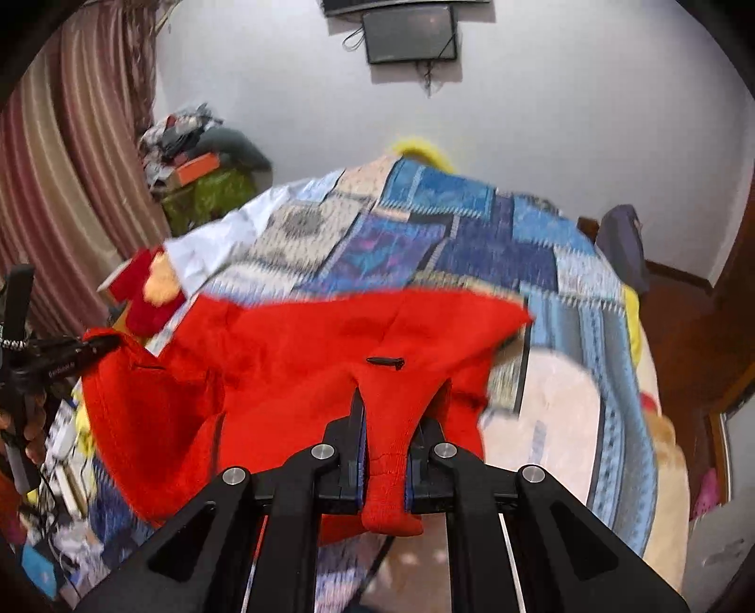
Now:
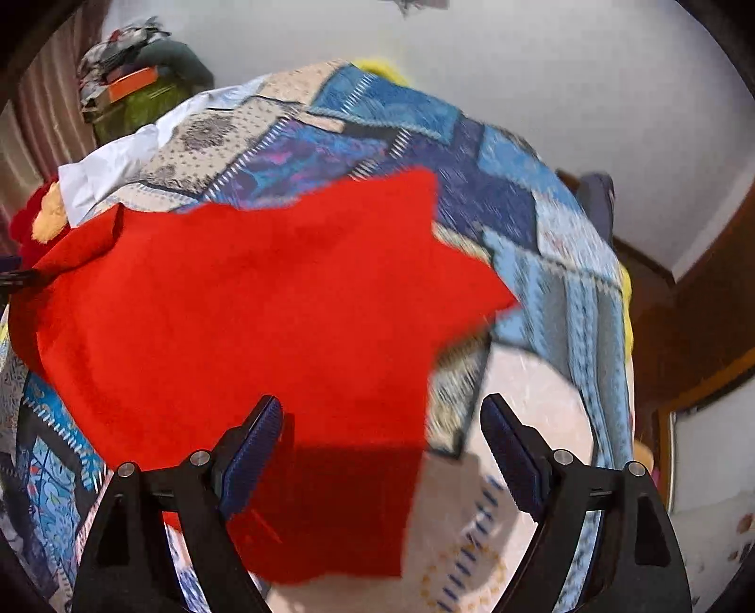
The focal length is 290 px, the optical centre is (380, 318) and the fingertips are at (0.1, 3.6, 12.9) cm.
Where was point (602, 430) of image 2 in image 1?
[610, 397]
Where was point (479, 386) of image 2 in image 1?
[524, 371]
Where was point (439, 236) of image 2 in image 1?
[488, 293]
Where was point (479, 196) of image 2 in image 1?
[515, 260]
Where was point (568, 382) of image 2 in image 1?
[582, 366]
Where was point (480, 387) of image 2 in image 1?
[525, 371]
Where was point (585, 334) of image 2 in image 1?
[595, 338]
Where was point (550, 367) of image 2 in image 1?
[569, 358]
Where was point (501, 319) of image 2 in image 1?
[534, 333]
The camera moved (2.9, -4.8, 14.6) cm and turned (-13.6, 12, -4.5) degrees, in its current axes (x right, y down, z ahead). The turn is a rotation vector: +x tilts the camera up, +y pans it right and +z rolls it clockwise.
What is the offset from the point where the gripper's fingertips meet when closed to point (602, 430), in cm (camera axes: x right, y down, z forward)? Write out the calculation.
In image 1: (610, 397)
Lens distortion: significant, but it mostly cancels in the depth
With the camera's turn undone = (610, 397) rotated by (13.6, -12, 4.5) degrees = (515, 334)
Shift in y = 334 - 430 = -96 px
Pixels from centre = 334 - 318 = 16 px
Depth = (focal length * move down - pixels from centre * move ahead) / shift = (290 * (-4.8) - 16 * 14.6) / (-96) = (-1392 - 233.6) / (-96) = -1625.6 / (-96) = 16.9 cm
Right of the camera ≈ 17.8 cm
Down from the camera ≈ 9.0 cm
Offset = (right, down, depth) - fingertips = (17.8, 9.0, 16.9) - (0.1, 3.6, 12.9) = (17.7, 5.4, 4.0) cm
Is that point where the fingertips would close? no
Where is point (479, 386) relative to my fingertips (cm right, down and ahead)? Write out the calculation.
In image 1: (524, 371)
Lens distortion: too large to triangulate
Depth ≈ 17.7 cm
Right of the camera ≈ 6.4 cm
Down from the camera ≈ 4.4 cm
Offset = (right, down, depth) - fingertips = (6.4, 4.4, 17.7) - (0.1, 3.6, 12.9) = (6.3, 0.8, 4.8) cm
Is that point where the fingertips would close? no
